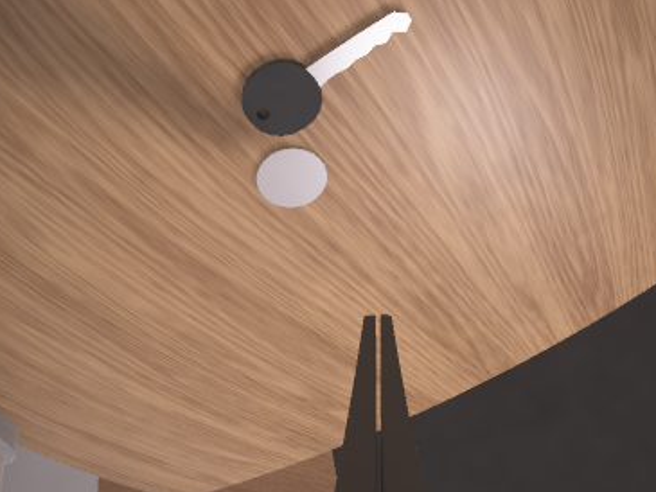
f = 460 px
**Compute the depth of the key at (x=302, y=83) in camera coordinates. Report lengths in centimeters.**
Estimated at 12.8 cm.

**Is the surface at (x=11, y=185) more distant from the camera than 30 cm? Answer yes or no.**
No.

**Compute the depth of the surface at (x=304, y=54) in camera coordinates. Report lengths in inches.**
It's roughly 5.0 in from the lens.

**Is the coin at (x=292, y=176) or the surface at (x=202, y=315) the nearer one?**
I'd say the coin at (x=292, y=176).

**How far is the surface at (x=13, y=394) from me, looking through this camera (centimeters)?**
It's about 23.1 cm away.

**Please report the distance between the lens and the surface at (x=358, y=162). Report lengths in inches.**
The camera is 6.1 in from the surface at (x=358, y=162).

